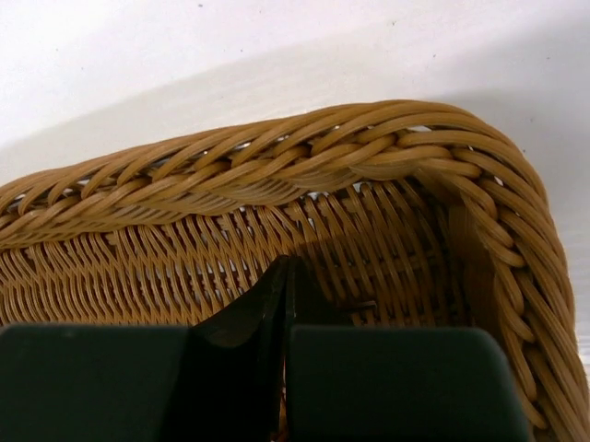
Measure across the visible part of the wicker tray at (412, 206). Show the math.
True size ≈ 16.0 cm
Opposite edges: (34, 174), (570, 288)
Size in pixels = √((570 − 34)² + (288 − 174)²) = 548 px
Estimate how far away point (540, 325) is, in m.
0.085
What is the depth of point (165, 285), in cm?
17.1
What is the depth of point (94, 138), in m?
0.182
